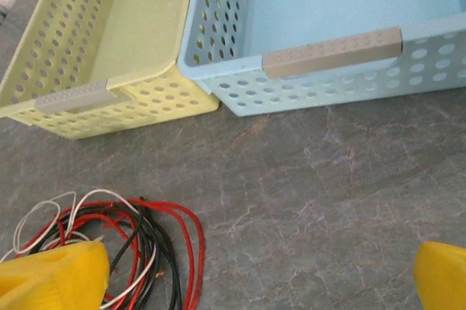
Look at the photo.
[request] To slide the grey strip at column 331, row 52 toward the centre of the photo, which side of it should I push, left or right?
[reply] Right
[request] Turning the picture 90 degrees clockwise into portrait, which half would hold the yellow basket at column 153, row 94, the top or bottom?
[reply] Top
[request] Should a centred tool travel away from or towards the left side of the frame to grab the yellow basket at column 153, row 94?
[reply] Towards
